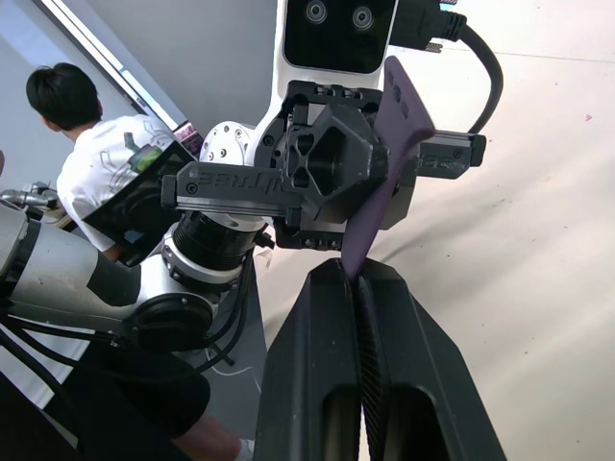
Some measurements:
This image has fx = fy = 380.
Q: i need the depth for the spot at pixel (561, 272)
Use millimetres.
A: 223 mm
Q: With the purple strap at (389, 155) as zero, what's the depth of the spot at pixel (554, 236)? Use millimetres.
A: 167 mm
Q: Judging from the image, how far is the spot at pixel (554, 351) from the spot at pixel (326, 285)? Use millimetres.
A: 179 mm
